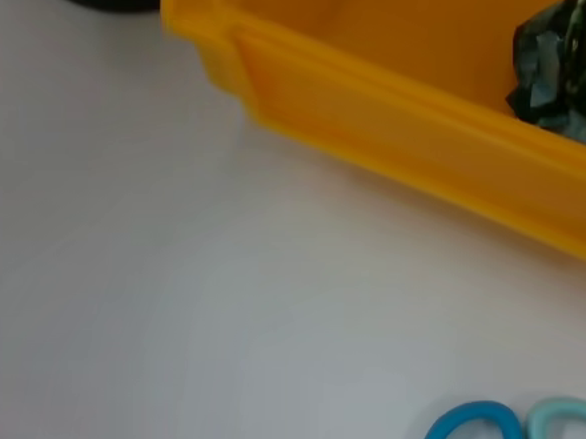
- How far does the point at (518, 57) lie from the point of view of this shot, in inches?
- The camera is 8.1 in from the point at (518, 57).
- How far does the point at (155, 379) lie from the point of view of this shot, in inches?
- The camera is 8.2 in from the point at (155, 379).
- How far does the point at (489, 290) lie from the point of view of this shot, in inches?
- The camera is 8.2 in from the point at (489, 290).
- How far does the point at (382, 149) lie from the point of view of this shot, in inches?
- The camera is 7.4 in from the point at (382, 149).
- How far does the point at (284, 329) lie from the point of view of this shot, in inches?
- The camera is 8.2 in from the point at (284, 329).
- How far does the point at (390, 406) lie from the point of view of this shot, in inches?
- The camera is 7.8 in from the point at (390, 406).
